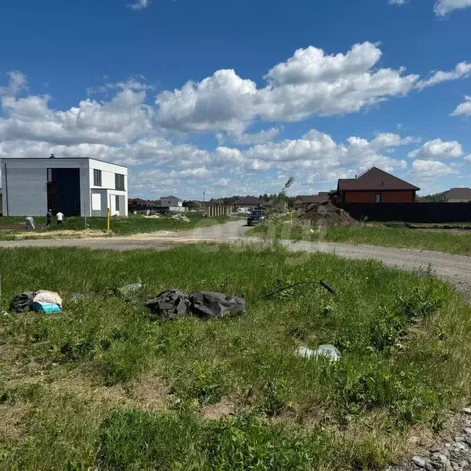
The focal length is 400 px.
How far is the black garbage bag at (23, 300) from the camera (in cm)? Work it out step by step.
Edges: (10, 302), (32, 302)
Actual size ≈ 31.6 cm
Size in the image = 32 - 10 = 22 px
Depth = focal length * actual size / size in the image = 400 * 31.6 / 22 = 574.5 cm
